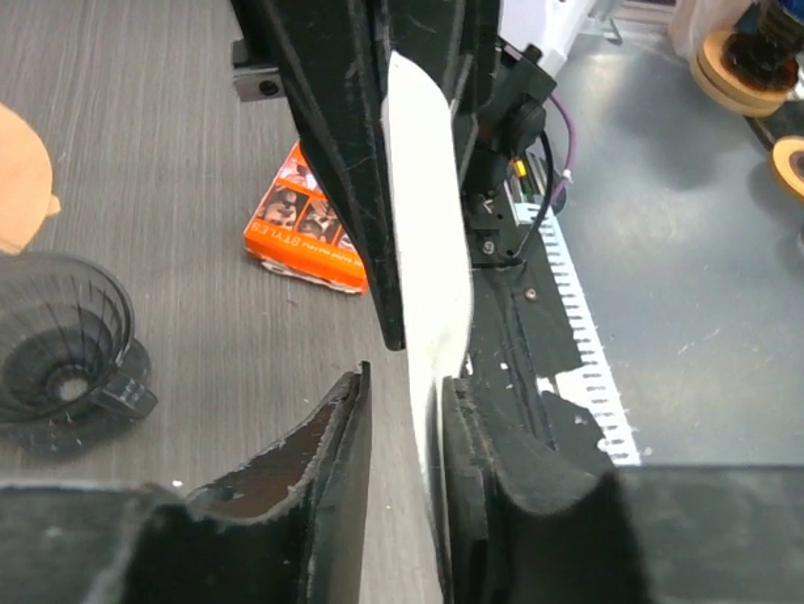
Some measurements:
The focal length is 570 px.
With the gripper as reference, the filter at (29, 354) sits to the left.
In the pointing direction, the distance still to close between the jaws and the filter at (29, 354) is 12.4 cm.
